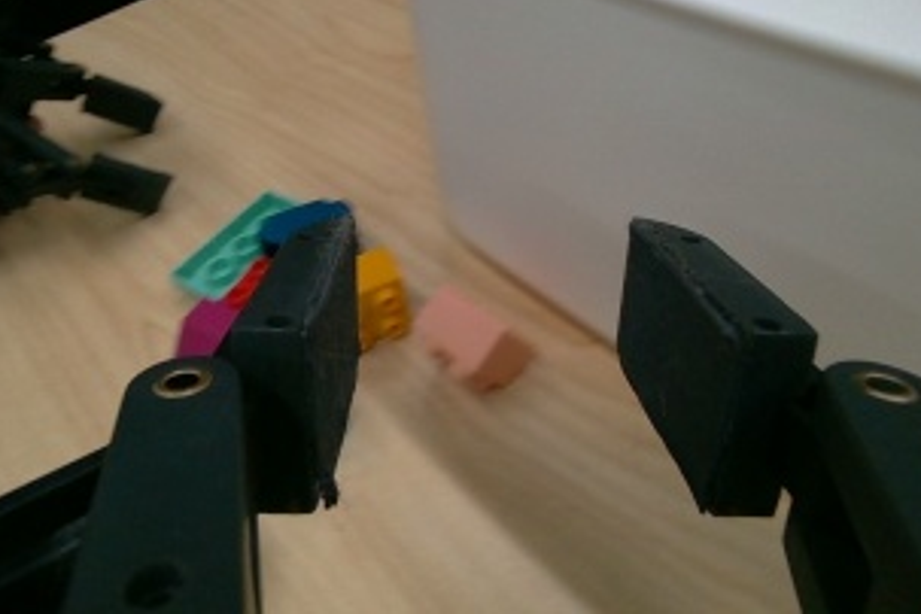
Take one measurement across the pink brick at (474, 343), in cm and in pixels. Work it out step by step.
Actual size: about 4.3 cm
Endpoints: (430, 299), (511, 381)
Apparent size = sqrt((511 - 430)^2 + (381 - 299)^2) = 115 px
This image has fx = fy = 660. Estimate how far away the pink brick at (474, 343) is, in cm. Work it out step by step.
Depth = focal length * actual size / apparent size = 660 * 4.3 / 115 = 24.7 cm
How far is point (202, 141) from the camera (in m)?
0.385
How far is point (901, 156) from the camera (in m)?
0.124
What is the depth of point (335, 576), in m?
0.208
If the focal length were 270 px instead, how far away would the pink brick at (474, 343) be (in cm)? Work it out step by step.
Depth = focal length * actual size / apparent size = 270 * 4.3 / 115 = 10.1 cm
